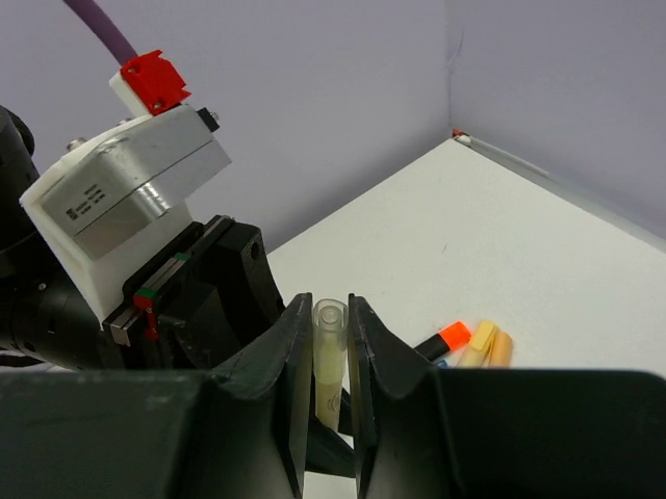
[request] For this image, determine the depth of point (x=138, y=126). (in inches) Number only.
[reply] 4.5
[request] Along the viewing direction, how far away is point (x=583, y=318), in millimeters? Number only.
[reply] 487
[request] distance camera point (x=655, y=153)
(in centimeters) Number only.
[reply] 48.9
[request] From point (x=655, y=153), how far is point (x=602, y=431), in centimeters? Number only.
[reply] 60.5
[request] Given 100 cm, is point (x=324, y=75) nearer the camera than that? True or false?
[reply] true
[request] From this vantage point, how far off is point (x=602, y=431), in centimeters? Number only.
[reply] 3.0
